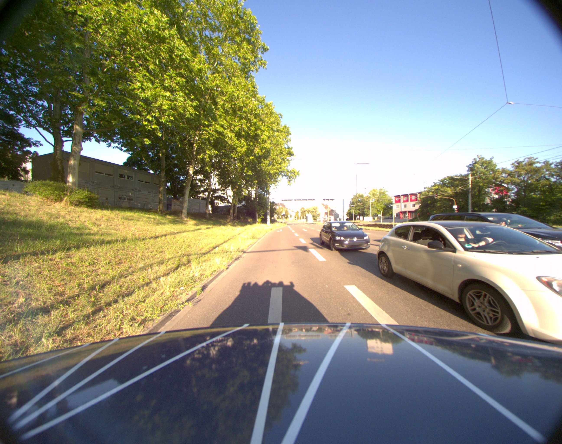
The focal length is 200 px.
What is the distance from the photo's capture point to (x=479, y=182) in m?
43.9

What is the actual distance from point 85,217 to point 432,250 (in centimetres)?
1437

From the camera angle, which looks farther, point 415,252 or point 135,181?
point 135,181

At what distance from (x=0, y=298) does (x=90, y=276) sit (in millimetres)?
1478

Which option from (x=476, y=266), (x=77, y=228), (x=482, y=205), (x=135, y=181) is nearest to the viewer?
(x=476, y=266)

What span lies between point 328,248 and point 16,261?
1118cm

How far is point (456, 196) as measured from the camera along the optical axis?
1997 inches

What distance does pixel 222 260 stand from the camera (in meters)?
7.72

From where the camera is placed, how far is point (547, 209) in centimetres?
3101

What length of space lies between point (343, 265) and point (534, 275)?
4857 mm

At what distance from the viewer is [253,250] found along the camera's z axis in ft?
36.6

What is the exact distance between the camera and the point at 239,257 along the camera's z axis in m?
7.82

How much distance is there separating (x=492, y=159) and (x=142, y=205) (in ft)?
217

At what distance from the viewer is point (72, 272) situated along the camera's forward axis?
15.6 feet

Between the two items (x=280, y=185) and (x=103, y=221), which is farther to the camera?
(x=280, y=185)

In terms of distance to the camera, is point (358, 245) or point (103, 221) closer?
point (358, 245)

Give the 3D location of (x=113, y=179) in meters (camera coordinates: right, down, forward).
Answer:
(-21.37, -5.62, 24.94)

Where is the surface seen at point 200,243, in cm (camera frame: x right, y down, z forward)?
(-488, 115, 1182)

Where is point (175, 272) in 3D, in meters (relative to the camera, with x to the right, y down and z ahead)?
(-3.35, 1.54, 6.23)

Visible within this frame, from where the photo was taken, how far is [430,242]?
4.15m

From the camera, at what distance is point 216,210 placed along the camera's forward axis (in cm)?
4423

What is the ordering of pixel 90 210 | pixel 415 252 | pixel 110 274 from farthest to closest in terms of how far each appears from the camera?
pixel 90 210, pixel 110 274, pixel 415 252

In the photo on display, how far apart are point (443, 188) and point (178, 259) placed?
202 ft
